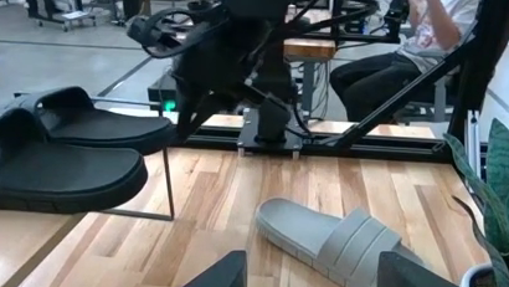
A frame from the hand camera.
Please estimate how far the black slides at pixel x=20, y=162 lies ahead of the gripper tips along its pointing axis. -> 27.6 cm
How far should the hand move laterally to line up with the black slides at pixel x=20, y=162? -> 26.4 cm to the left
